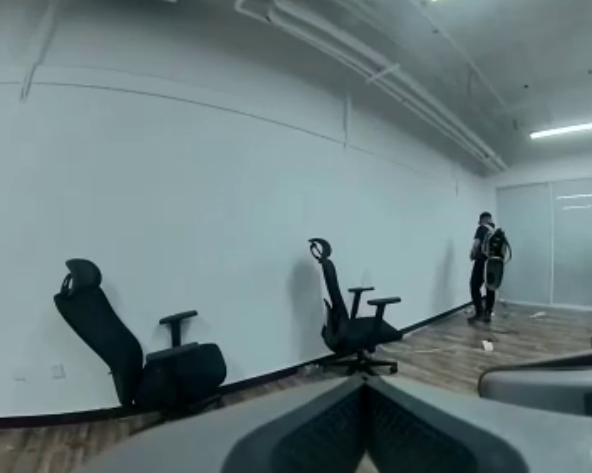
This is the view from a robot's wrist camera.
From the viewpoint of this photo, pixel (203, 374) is 1.22 meters away.
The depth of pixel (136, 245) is 1.58 meters.
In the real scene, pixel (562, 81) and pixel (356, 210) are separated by 4.02 meters, point to point.
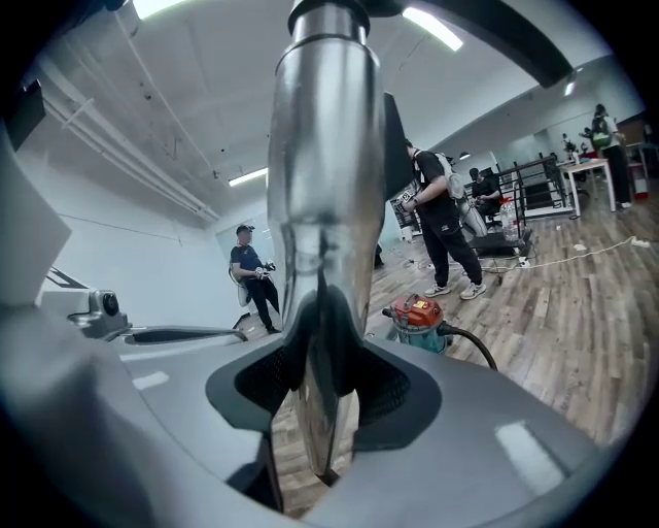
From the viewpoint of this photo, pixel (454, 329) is 0.69 meters away.
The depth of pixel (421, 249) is 3.20 meters.
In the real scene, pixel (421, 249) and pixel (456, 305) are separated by 2.35 meters, point to point.
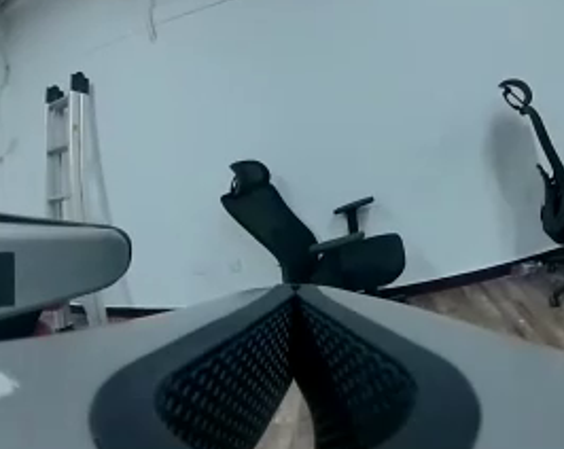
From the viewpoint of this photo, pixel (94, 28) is 2.02 meters away.
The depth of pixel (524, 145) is 1.60 meters.
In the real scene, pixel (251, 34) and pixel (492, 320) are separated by 2.16 meters, point to point.
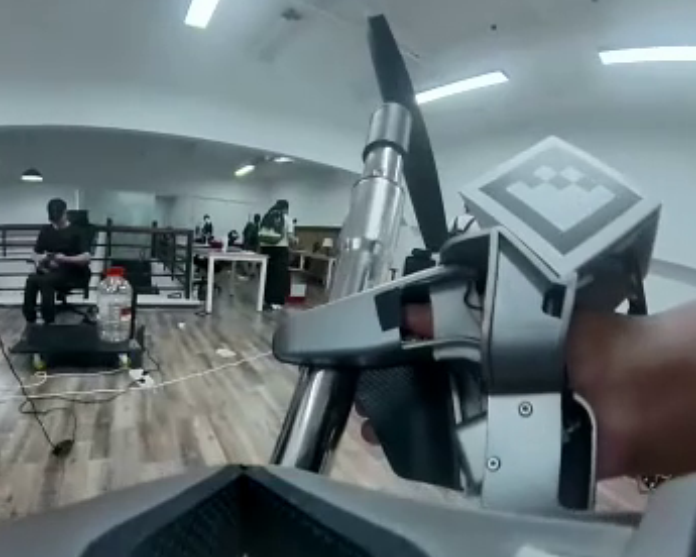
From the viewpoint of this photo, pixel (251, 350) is 2.43 meters away.
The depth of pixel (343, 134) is 4.45 meters.
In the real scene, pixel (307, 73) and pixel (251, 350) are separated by 3.76 meters, point to point.
